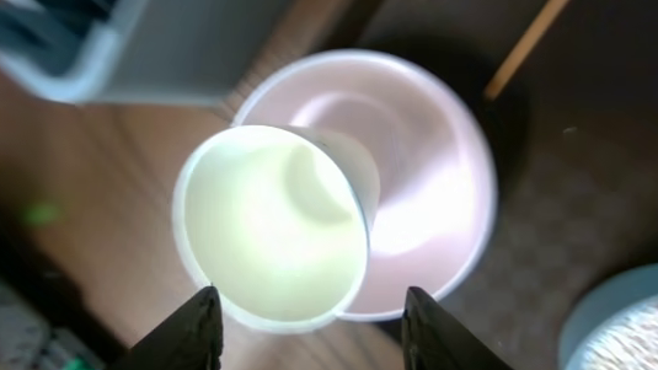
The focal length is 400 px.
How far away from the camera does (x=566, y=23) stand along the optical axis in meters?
0.183

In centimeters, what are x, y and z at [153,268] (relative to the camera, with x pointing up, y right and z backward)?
(-6.0, -12.7, -28.1)

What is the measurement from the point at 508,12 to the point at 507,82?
32mm

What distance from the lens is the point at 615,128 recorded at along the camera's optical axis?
0.188 m

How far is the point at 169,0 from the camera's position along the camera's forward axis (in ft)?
0.452

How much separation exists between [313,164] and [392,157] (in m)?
0.043

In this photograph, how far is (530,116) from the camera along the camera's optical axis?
195 mm

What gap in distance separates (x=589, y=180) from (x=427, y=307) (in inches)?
6.12

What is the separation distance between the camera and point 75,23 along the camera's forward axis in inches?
7.99

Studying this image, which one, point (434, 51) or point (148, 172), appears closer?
point (434, 51)

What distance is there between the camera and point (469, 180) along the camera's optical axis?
0.168 m

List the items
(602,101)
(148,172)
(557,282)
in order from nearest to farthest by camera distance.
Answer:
(602,101) → (557,282) → (148,172)

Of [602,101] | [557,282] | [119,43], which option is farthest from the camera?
[557,282]

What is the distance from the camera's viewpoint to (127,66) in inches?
5.64

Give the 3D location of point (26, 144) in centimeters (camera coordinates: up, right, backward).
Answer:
(3.0, -22.8, -28.6)

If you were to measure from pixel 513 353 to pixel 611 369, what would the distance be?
0.043 m

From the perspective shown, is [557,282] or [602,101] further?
[557,282]

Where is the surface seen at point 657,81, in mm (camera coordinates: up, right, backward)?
(45, 143, -180)

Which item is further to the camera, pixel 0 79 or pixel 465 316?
pixel 0 79

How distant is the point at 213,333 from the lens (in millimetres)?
94

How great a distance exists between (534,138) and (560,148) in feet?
0.040

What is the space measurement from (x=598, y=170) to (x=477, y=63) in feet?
0.248

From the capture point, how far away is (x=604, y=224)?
198 millimetres
